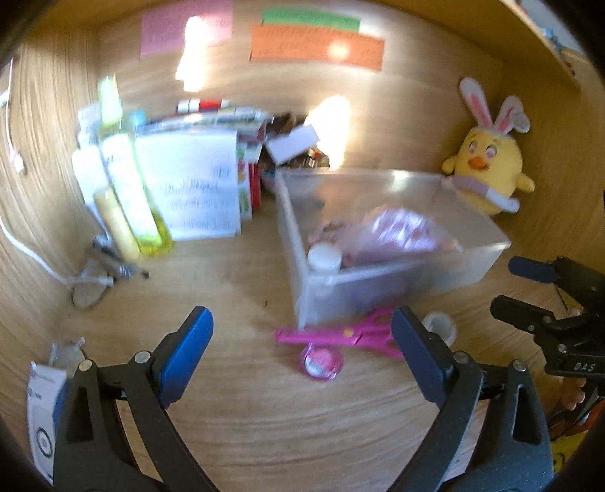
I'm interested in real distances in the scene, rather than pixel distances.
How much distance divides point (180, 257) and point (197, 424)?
7.52 inches

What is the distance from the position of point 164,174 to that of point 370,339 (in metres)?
0.257

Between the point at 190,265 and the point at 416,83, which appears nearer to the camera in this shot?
the point at 190,265

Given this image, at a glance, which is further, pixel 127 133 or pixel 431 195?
pixel 431 195

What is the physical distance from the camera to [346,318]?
0.208m

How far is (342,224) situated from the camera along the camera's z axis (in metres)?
0.309

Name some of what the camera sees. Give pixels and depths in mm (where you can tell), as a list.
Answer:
- pink bag (397,231): 145 mm
- clear plastic bin (487,246)
- white packet (43,409)
- small round pink case (321,361): 168 mm
- tape roll (440,326): 180 mm
- yellow bottle (128,197): 187 mm

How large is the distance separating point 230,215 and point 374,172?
189 millimetres

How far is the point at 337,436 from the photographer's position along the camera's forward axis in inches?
5.11

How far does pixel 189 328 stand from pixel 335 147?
37.2cm

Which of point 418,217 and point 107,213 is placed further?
point 107,213

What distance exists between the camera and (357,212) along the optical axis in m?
0.324

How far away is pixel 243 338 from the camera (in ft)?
0.621

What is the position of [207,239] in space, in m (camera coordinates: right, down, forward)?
(-0.122, -0.007, 0.280)

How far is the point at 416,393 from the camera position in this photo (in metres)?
0.152

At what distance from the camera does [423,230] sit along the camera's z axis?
14.9 cm

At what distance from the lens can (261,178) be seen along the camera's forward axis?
31.5 centimetres

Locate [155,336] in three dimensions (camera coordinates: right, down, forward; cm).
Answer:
(-14.0, 8.7, 17.7)
